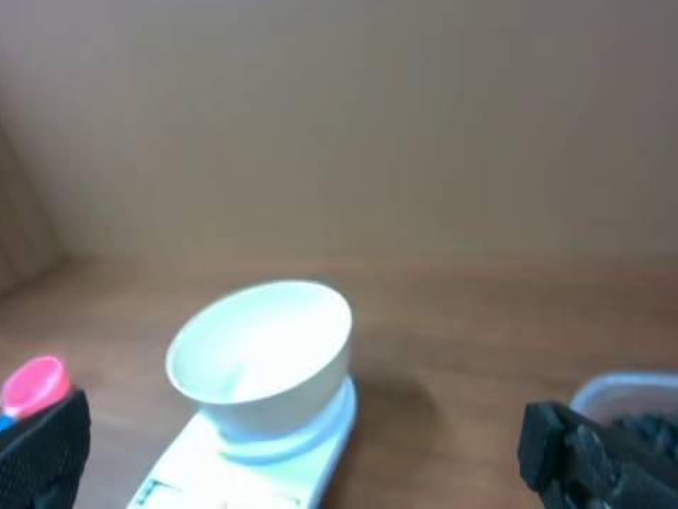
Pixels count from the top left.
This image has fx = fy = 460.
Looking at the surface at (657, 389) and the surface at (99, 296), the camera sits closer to the surface at (657, 389).
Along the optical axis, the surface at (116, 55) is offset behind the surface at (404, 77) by 139 millimetres.
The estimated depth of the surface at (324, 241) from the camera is 736 millimetres.
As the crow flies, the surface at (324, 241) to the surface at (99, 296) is 421 millimetres.
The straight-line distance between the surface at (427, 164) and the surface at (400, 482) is 392 millimetres.
